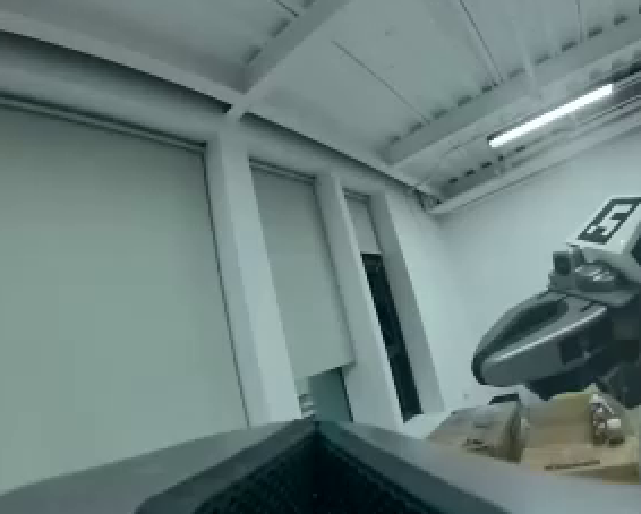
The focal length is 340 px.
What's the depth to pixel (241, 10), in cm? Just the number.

140.6

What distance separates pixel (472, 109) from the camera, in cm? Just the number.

240.1

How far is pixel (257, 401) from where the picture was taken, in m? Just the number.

1.508

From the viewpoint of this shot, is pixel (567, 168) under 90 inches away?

Nope

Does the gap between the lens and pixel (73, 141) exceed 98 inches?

Nope

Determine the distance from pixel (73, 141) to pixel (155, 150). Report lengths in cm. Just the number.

42.1

